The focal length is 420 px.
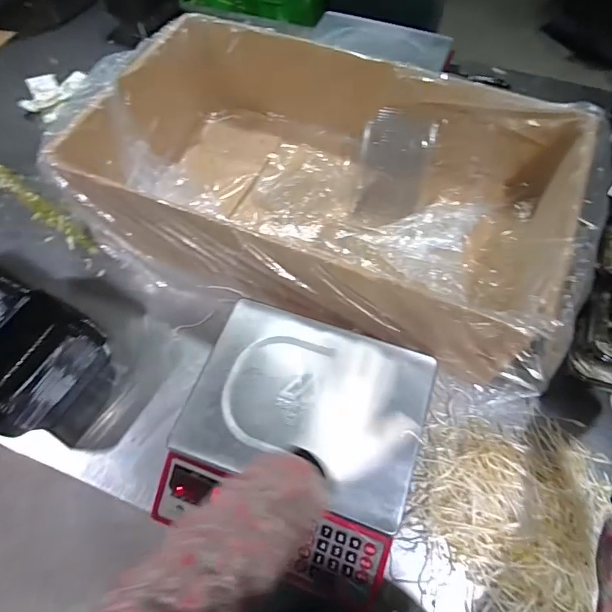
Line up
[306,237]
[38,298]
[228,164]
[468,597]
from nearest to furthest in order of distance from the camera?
[468,597], [38,298], [306,237], [228,164]

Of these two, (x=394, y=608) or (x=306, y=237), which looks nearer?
(x=394, y=608)

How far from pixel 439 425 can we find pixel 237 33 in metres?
0.781

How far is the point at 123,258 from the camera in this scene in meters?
0.797

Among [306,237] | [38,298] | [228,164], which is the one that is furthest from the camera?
[228,164]

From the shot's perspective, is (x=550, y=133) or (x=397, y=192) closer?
(x=550, y=133)

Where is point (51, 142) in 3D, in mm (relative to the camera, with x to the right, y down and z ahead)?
(-385, -249, 652)

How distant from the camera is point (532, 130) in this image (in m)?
0.682

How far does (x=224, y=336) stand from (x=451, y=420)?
1.164 ft

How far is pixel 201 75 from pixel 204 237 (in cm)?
45.4

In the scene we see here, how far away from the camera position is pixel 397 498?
0.488 meters

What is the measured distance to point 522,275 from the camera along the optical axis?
0.608 m

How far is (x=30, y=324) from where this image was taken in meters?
0.660

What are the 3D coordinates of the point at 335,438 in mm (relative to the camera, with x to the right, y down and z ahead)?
(37, 159, 509)

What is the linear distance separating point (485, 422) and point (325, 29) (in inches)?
33.67

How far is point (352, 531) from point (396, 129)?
647 millimetres

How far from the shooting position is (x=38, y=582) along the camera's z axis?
4.596 ft

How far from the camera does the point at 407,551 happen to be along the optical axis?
55.5 centimetres

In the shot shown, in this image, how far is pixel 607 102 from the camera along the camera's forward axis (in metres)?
0.841

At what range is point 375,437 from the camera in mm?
501

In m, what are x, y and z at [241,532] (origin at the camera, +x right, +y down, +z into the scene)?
(-0.056, 0.201, 0.387)

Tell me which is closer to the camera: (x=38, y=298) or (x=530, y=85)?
(x=38, y=298)

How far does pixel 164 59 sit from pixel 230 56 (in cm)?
13.1
